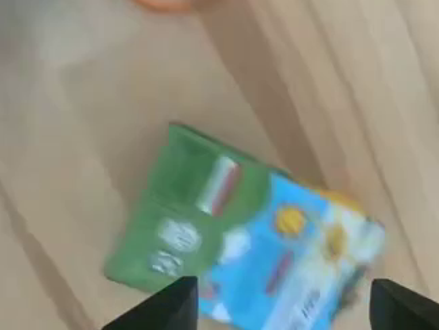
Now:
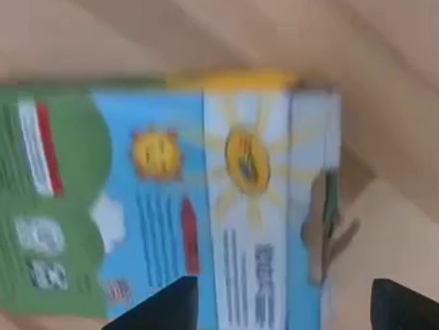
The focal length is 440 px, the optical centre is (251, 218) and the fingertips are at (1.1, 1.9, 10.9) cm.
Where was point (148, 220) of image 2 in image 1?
[261, 253]
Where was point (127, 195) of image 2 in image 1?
[257, 234]
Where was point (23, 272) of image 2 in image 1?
[146, 255]
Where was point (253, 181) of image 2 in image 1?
[331, 255]
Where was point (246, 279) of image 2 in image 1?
[296, 308]
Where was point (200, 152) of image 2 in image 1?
[314, 229]
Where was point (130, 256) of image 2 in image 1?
[234, 271]
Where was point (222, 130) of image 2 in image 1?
[330, 223]
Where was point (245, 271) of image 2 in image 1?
[298, 303]
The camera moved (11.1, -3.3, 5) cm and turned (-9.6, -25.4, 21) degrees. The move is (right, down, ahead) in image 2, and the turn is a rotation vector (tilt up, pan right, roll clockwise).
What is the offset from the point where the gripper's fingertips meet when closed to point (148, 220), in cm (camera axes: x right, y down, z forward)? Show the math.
Same point in image 1: (261, 253)
Lens distortion: small
Corrected for the turn = (261, 253) rotated by (9.6, 25.4, -21) degrees = (468, 134)
Disparity in x = 468 - 148 = 320 px
Pixels from centre = 468 - 251 = 217 px
Depth = (focal length × move right - pixels from centre × move ahead) / disparity = (440 × 11.1 - 217 × 5) / 320 = (4884 - 1085) / 320 = 3799 / 320 = 11.9 cm
Right of the camera = (x - centre x) × depth / focal length = (148 - 251) × 11.9 / 440 = -2.8 cm
Down from the camera = (y - centre y) × depth / focal length = (220 - 218) × 11.9 / 440 = 0.1 cm
From the fingertips = (right, down, depth) - fingertips = (-2.8, 0.1, 11.9) - (1.1, 1.9, 10.9) = (-3.9, -1.8, 1.0) cm
Between the fingers? no
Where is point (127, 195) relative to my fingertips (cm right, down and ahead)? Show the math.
Same point in image 1: (257, 234)
Lens distortion: small
Corrected for the turn = (257, 234) rotated by (9.6, 25.4, -21) degrees = (456, 115)
Disparity in x = 456 - 127 = 329 px
Pixels from centre = 456 - 251 = 205 px
Depth = (focal length × move right - pixels from centre × move ahead) / disparity = (440 × 11.1 - 205 × 5) / 329 = (4884 - 1025) / 329 = 3859 / 329 = 11.7 cm
Right of the camera = (x - centre x) × depth / focal length = (127 - 251) × 11.7 / 440 = -3.3 cm
Down from the camera = (y - centre y) × depth / focal length = (195 - 218) × 11.7 / 440 = -0.6 cm
From the fingertips = (right, down, depth) - fingertips = (-3.3, -0.6, 11.7) - (1.1, 1.9, 10.9) = (-4.4, -2.5, 0.8) cm
Between the fingers? no
